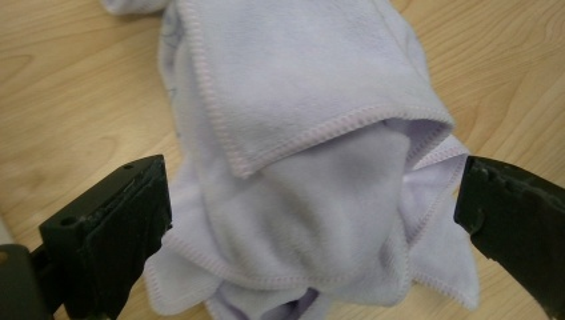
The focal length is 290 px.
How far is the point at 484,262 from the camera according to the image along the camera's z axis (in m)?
0.207

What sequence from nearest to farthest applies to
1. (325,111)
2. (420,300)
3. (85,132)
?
(325,111), (85,132), (420,300)

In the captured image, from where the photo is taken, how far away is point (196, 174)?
0.150 meters

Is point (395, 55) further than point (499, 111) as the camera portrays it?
No

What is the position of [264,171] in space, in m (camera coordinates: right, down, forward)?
(-0.007, 0.004, 0.118)

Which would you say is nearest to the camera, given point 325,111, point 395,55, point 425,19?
point 325,111

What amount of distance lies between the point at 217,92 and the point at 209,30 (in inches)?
1.02

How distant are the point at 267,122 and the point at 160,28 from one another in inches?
4.70

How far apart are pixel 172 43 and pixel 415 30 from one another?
0.173m

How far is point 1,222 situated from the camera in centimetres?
15.2

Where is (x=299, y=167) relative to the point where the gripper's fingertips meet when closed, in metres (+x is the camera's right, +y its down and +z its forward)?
(-0.003, 0.001, 0.003)

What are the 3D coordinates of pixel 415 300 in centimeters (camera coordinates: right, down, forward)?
(8.9, 9.5, 19.4)

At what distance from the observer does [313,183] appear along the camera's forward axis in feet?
0.380

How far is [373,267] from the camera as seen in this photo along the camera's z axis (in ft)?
0.453

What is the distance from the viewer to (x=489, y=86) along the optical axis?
0.224 m

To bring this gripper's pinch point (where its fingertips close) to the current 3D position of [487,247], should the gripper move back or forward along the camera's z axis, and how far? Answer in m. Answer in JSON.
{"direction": "back", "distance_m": 0.032}

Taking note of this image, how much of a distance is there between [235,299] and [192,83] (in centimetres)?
11.3

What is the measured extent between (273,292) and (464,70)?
21.2 cm

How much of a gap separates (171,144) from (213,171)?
5.0 cm

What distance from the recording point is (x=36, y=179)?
15.7cm

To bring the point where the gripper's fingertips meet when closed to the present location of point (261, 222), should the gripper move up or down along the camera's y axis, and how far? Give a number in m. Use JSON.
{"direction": "down", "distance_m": 0.026}

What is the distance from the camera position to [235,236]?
134 mm

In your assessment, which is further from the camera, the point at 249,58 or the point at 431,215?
the point at 431,215

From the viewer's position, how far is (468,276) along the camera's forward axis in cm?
18.2

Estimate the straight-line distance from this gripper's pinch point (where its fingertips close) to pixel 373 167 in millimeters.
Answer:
28

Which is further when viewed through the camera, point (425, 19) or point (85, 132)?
point (425, 19)

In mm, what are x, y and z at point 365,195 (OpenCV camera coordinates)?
(34, 14, 119)
